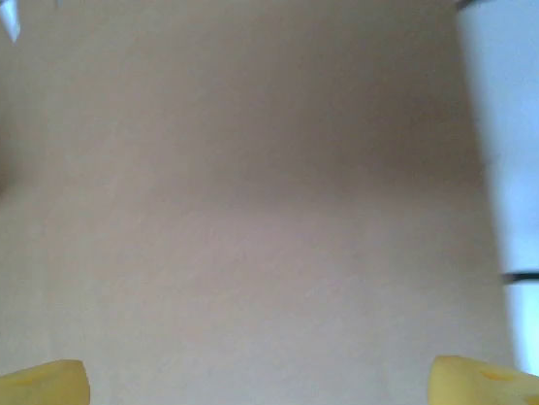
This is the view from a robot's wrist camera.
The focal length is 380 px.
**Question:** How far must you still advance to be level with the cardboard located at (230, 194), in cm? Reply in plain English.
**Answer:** In the pointing direction, the distance still to close between the jaws and the cardboard located at (230, 194) is 10.8 centimeters.

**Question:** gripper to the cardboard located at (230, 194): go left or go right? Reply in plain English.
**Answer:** Horizontally, the cardboard located at (230, 194) is offset from the gripper to the left.

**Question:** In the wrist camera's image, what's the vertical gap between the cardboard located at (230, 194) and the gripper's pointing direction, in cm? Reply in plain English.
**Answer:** Relative to where the jaws point in the wrist view, the cardboard located at (230, 194) is 0.8 centimeters up.

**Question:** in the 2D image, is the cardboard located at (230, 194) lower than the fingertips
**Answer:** No.

